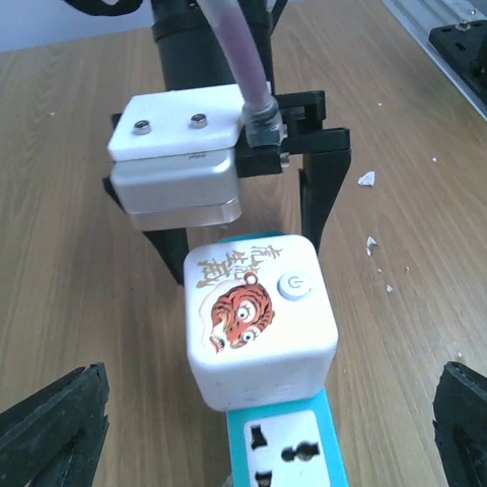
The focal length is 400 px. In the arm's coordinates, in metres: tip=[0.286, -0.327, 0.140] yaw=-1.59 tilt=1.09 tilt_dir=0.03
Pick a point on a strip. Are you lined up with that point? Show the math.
Strip: at (283, 446)
Going straight down, the gripper lands at: (289, 460)
Gap right in the picture ~ -0.002 m
Gap up in the picture ~ 0.006 m
Picture right, in the arm's axes = (cos(yaw), sin(yaw)) = (cos(-1.59), sin(-1.59)) = (-0.019, -1.000)
Picture up, in the arm's axes = (-sin(yaw), cos(yaw)) = (1.000, -0.019)
Move = gap right * picture right + gap up * picture up = -0.002 * (-0.019, -1.000) + 0.006 * (1.000, -0.019) = (0.006, 0.002) m
New position = tip + move = (0.286, -0.327) + (0.006, 0.002) = (0.292, -0.325) m
Length of the move = sqrt(0.006**2 + 0.002**2) = 0.006 m
Lined up (within 0.02 m)? 0.006 < 0.02, so yes
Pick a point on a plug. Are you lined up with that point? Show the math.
Plug: at (260, 330)
Going straight down, the gripper lands at: (289, 460)
Gap right in the picture ~ -0.007 m
Gap up in the picture ~ 0.034 m
Picture right, in the arm's axes = (cos(yaw), sin(yaw)) = (cos(-1.59), sin(-1.59)) = (-0.019, -1.000)
Picture up, in the arm's axes = (-sin(yaw), cos(yaw)) = (1.000, -0.019)
Move = gap right * picture right + gap up * picture up = -0.007 * (-0.019, -1.000) + 0.034 * (1.000, -0.019) = (0.034, 0.006) m
New position = tip + move = (0.286, -0.327) + (0.034, 0.006) = (0.320, -0.321) m
Length of the move = sqrt(0.034**2 + 0.006**2) = 0.035 m
Lined up (within 0.02 m)? 0.035 >= 0.02, so no
